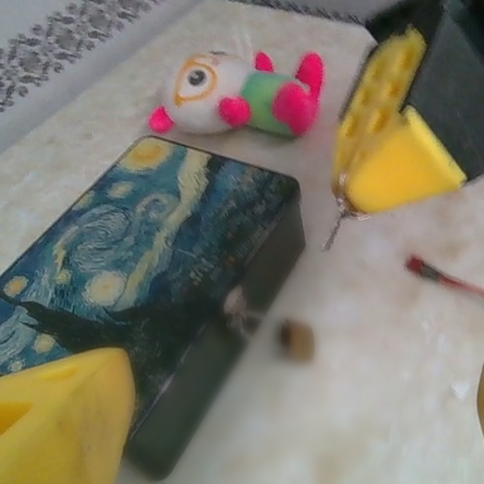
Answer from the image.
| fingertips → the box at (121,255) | 32.7 cm |
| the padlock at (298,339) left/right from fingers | left: 0.5 cm |
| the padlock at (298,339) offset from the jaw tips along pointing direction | 23.6 cm |
